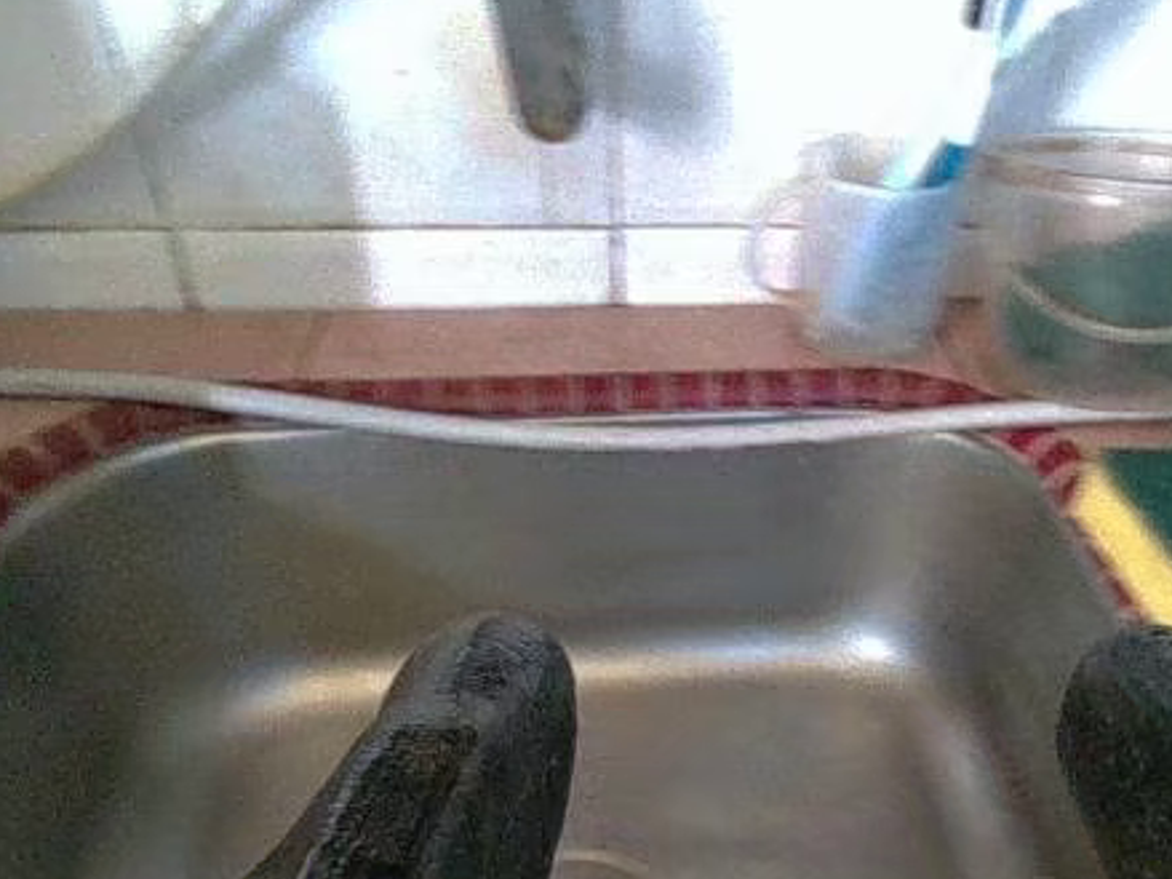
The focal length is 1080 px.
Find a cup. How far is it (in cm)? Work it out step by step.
Pixel: (874, 249)
Opposite edges: (832, 352), (868, 136)
Size in the image = √((868 − 832)² + (352 − 136)²) = 219 px
Real size ≈ 8.5 cm
Depth = focal length × real size ÷ size in the image = 1080 × 8.5 ÷ 219 = 41.9 cm
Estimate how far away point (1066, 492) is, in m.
0.403
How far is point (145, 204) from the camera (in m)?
0.432
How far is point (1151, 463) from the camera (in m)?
0.374
